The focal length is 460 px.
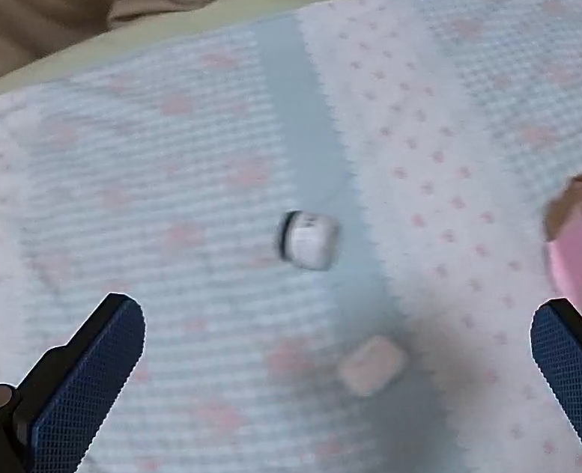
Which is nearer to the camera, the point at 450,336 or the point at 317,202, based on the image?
the point at 450,336

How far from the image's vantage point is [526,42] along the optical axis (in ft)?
1.847

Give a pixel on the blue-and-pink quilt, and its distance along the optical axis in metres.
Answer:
[190,176], 0.547 metres

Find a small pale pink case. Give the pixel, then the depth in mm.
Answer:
[370, 364], 418 mm

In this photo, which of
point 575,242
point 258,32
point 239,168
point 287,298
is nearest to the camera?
point 575,242

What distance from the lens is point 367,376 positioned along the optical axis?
16.30 inches

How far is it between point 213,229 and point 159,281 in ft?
0.278

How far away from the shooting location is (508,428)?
0.367 m

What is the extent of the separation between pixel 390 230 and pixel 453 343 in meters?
0.137

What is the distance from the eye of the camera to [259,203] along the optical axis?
51.7 centimetres

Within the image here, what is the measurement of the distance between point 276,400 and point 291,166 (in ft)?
0.861

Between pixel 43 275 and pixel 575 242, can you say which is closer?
pixel 575 242

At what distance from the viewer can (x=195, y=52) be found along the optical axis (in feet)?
2.107

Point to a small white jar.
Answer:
[310, 239]

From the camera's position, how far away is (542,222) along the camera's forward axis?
1.476 ft

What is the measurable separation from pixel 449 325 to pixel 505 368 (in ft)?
0.234

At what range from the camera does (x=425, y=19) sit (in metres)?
0.607

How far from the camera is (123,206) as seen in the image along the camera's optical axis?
1.775 ft

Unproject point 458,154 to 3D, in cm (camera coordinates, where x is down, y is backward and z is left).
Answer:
(-9.3, -50.3, -19.3)

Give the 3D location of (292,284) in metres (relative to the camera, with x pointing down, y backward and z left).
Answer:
(0.048, -0.469, -0.001)
